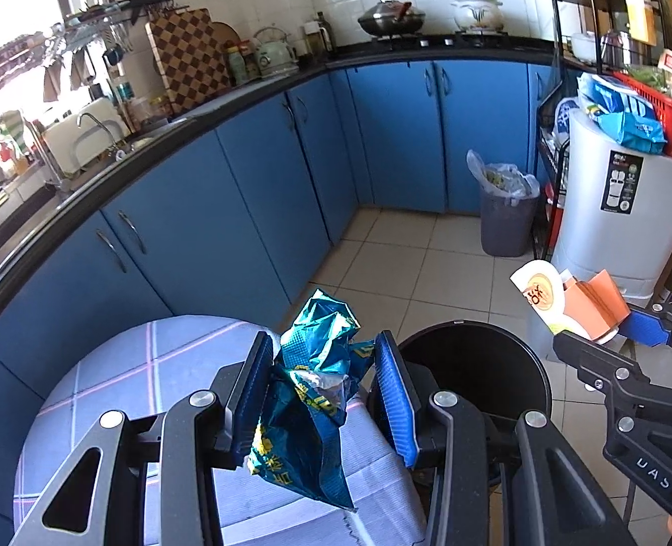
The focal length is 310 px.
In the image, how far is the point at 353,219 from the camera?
156.6 centimetres

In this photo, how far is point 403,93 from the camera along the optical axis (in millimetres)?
1080

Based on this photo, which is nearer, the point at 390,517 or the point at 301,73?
the point at 390,517

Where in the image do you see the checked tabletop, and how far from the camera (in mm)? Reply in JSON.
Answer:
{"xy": [123, 372], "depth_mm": 338}

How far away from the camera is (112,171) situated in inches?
19.70

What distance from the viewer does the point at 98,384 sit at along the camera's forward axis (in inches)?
12.91

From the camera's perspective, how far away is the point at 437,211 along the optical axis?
4.656 feet

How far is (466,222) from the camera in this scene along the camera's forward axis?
136.6 cm

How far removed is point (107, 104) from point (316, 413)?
1.212m

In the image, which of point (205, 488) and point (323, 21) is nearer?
point (205, 488)

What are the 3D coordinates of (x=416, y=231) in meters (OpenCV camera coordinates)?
(0.373, -0.193, 1.403)

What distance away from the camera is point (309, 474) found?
0.089 m

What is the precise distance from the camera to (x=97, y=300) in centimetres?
49.2

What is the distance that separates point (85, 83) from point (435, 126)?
4.520ft

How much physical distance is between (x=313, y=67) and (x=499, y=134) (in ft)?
2.683

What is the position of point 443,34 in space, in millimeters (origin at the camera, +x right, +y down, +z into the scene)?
(538, -1150, 1116)

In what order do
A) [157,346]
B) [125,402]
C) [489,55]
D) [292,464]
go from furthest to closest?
[489,55]
[157,346]
[125,402]
[292,464]

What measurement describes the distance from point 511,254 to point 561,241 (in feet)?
1.666
